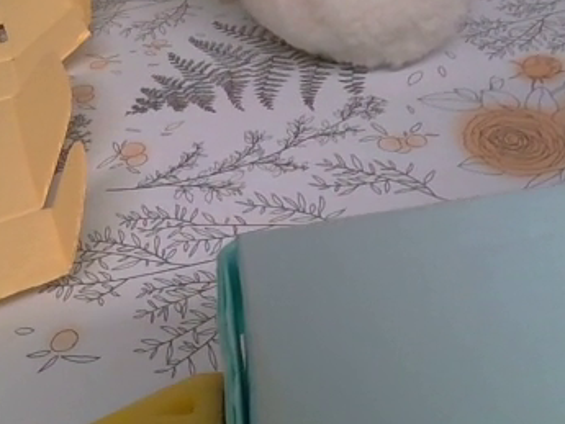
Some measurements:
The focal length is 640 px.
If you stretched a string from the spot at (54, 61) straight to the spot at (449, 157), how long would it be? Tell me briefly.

Looks like 16.5 centimeters.

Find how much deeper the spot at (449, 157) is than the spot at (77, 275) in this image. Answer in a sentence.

The spot at (449, 157) is 3.2 centimeters farther back.

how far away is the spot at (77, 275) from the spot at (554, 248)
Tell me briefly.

roughly 17.1 centimeters

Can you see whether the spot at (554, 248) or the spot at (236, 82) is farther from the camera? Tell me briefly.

Farther: the spot at (236, 82)

